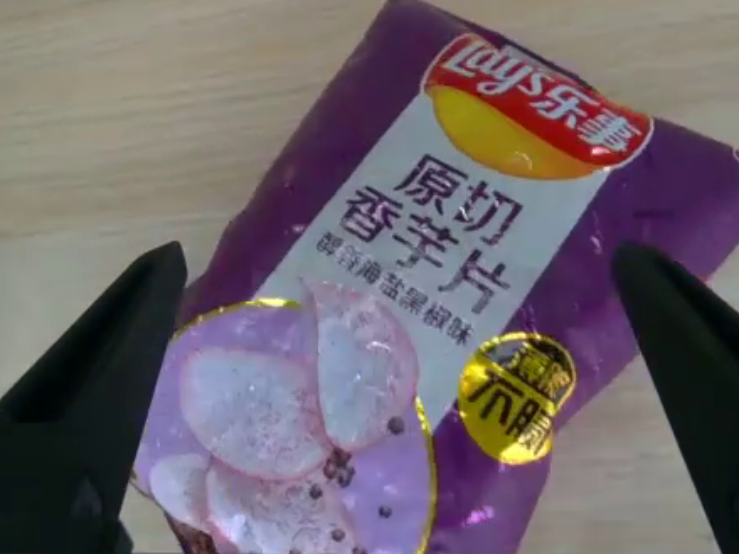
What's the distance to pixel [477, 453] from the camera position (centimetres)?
Roughly 14.8 centimetres.

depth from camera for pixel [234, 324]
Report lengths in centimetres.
Roughly 16.5 centimetres.

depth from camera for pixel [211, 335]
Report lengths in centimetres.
Roughly 16.6 centimetres.

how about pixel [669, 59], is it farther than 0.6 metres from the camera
No.

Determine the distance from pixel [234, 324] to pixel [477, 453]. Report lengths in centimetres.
Roughly 7.9 centimetres.

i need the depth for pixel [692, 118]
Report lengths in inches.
Roughly 9.6 inches.

